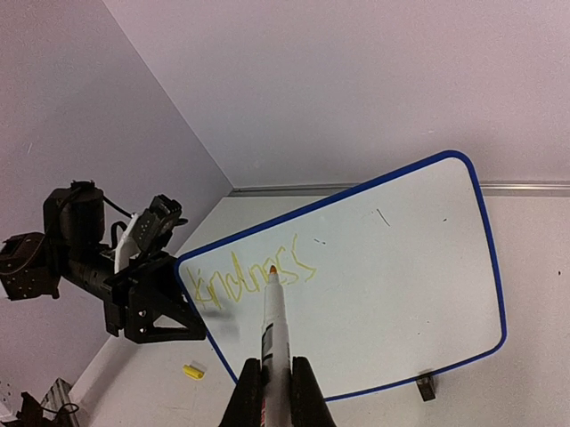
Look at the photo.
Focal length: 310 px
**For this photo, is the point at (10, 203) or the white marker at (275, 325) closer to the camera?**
the white marker at (275, 325)

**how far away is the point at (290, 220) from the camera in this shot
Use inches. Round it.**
about 10 in

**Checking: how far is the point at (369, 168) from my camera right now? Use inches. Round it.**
about 23 in

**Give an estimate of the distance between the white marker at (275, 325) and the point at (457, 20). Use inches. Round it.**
about 17 in

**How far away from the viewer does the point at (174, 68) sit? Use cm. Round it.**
about 68 cm

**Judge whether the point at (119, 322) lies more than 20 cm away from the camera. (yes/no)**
yes

